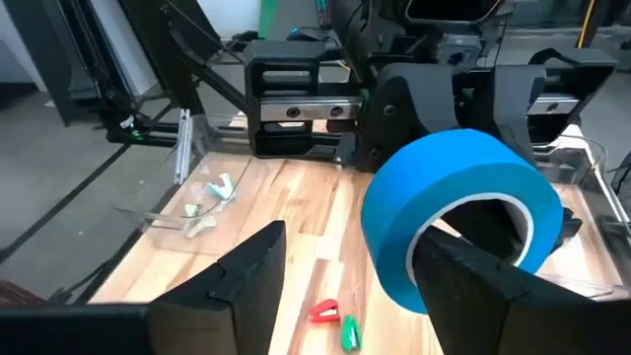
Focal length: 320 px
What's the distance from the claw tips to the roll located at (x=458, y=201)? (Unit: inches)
1.4 inches

